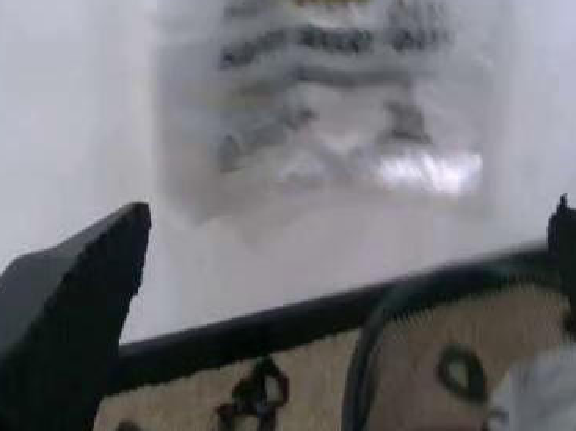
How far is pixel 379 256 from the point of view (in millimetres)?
624

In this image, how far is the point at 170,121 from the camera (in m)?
0.394

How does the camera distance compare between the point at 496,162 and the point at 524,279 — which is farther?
the point at 524,279

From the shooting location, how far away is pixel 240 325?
590 millimetres

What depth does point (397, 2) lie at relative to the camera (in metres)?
0.426

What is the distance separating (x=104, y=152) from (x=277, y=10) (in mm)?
176

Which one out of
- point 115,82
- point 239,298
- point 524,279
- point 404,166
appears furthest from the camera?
point 524,279

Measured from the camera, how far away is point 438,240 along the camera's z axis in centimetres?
65.0

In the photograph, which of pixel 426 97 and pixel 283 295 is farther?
pixel 283 295

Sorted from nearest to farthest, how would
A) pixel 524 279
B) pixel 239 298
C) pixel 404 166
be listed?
1. pixel 404 166
2. pixel 239 298
3. pixel 524 279

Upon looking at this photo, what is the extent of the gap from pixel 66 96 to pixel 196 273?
18.9cm

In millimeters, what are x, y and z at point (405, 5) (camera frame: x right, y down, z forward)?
(100, -133, 428)

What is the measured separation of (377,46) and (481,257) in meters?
0.356

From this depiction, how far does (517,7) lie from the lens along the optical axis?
1.742ft

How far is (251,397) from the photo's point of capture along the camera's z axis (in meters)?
0.579

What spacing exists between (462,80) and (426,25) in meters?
0.056

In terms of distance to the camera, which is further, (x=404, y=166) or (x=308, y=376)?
(x=308, y=376)

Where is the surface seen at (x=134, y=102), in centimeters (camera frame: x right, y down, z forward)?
(-12.9, -7.2, 44.0)

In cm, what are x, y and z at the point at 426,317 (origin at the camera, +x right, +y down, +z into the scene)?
(18.9, 10.3, 68.5)

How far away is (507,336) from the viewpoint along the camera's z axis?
681 mm

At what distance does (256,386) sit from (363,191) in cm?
20.6

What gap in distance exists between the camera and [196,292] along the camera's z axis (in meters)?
0.552

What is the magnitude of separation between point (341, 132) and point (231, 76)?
4.92 inches
